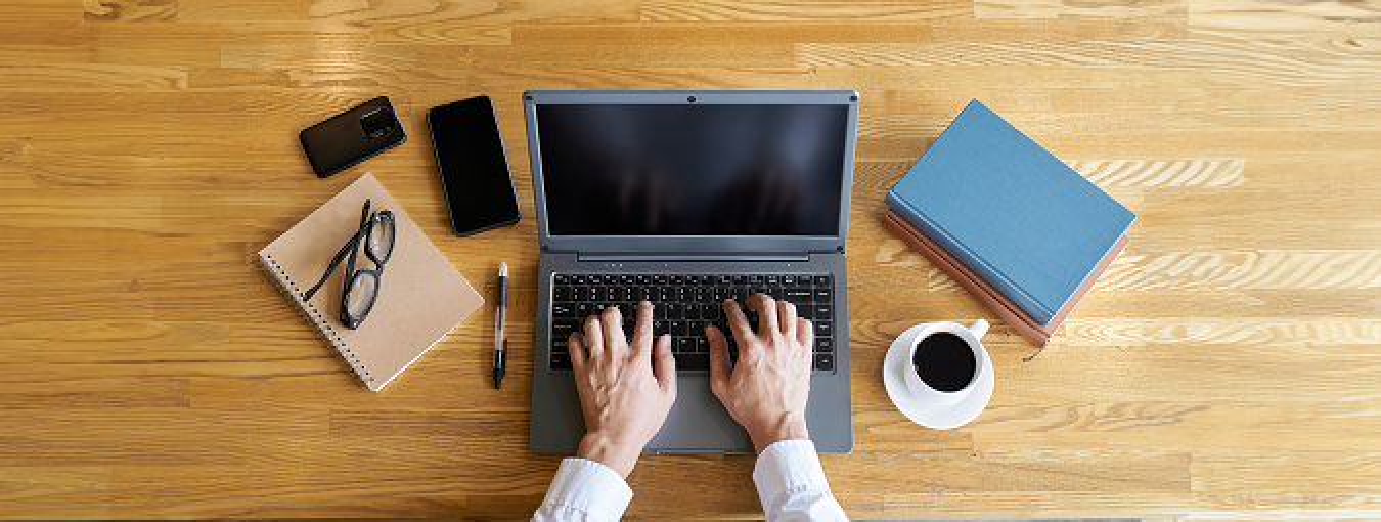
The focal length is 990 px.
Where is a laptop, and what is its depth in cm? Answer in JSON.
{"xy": [692, 238], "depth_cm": 99.5}
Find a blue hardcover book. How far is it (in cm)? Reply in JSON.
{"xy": [1011, 211], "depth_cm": 100.5}
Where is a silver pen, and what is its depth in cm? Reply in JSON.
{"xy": [500, 332], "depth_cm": 101.9}
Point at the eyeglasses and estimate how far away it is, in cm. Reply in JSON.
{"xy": [361, 279], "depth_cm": 102.1}
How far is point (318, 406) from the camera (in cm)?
100.3
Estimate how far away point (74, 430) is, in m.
1.000
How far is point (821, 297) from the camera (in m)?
1.016
